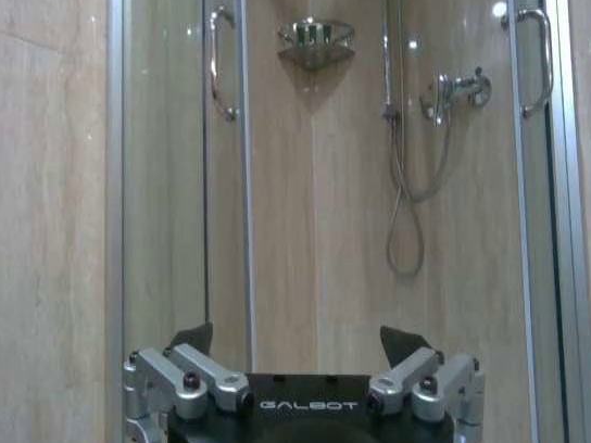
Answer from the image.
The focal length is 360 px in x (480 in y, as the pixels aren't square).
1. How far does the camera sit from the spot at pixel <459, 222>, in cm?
About 111.9 centimeters from the camera.
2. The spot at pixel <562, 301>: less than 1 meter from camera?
Yep
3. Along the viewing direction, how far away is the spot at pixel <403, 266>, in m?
Maybe 1.207 meters.
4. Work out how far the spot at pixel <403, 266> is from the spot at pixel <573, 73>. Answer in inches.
Roughly 23.8 inches in a straight line.
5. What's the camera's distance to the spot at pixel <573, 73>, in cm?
Close to 97.2 centimeters.
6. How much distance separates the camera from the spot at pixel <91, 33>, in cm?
That's 85.4 centimeters.
